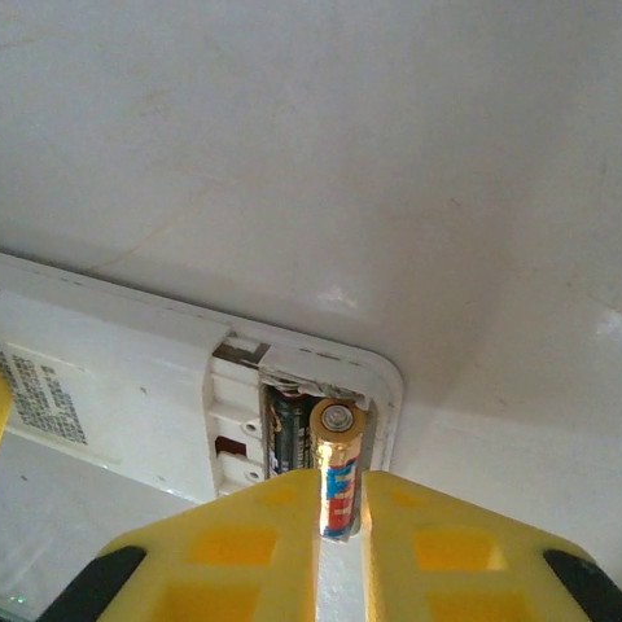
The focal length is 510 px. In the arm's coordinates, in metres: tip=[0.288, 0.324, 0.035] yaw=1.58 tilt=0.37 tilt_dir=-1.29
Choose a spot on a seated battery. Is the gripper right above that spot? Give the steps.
Seated battery: at (290, 438)
Going straight down, the gripper lands at: (357, 461)
Error right in the picture ≈ -0.014 m
Error up in the picture ≈ 0.001 m
Picture right, in the arm's axes = (cos(yaw), sin(yaw)) = (cos(1.58), sin(1.58)) = (-0.009, 1.000)
Picture up, in the arm's axes = (-sin(yaw), cos(yaw)) = (-1.000, -0.009)
Move = error right * picture right + error up * picture up = -0.014 * (-0.009, 1.000) + 0.001 * (-1.000, -0.009) = (-0.001, -0.014) m
New position = tip + move = (0.288, 0.324) + (-0.001, -0.014) = (0.287, 0.310) m
Length of the move = sqrt((-0.001)^2 + (-0.014)^2) = 0.014 m
Lined up (within 0.02 m)? 0.014 < 0.02, so yes
